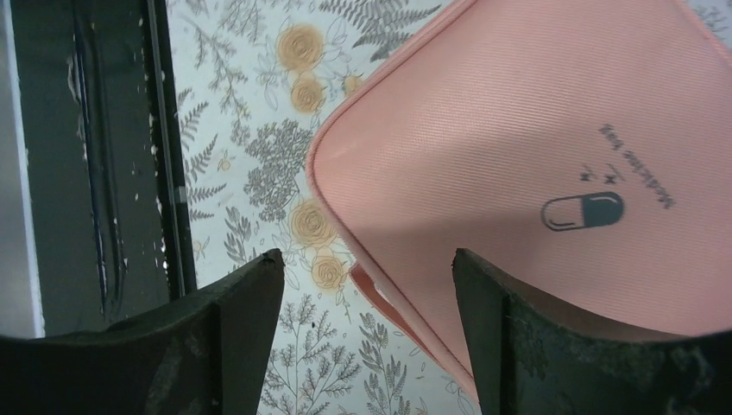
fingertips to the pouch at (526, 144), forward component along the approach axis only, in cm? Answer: 6 cm
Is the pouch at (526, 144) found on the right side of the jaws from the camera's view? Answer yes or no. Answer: yes
